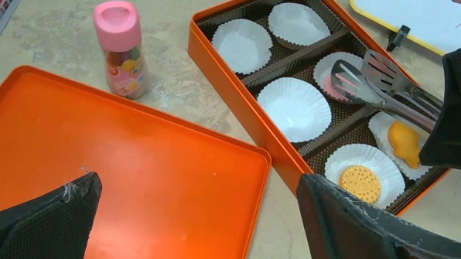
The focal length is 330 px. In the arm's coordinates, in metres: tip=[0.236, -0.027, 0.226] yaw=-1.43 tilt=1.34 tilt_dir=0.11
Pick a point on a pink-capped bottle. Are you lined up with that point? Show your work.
Pink-capped bottle: pixel (121, 48)
Going straight down, the gripper lands at: (188, 251)
Gap right in the picture ≈ -0.077 m
Gap up in the picture ≈ 0.169 m
Picture right, in the arm's axes = (cos(yaw), sin(yaw)) = (cos(-1.43), sin(-1.43)) = (0.140, -0.990)
Picture up, in the arm's axes = (-sin(yaw), cos(yaw)) = (0.990, 0.140)
Move = gap right × picture right + gap up × picture up = -0.077 × (0.140, -0.990) + 0.169 × (0.990, 0.140) = (0.157, 0.100) m
New position = tip + move = (0.236, -0.027) + (0.157, 0.100) = (0.393, 0.073) m
Distance to move = √(0.157² + 0.100²) = 0.186 m
Lined up (within 0.02 m)? 0.186 ≥ 0.02, so no
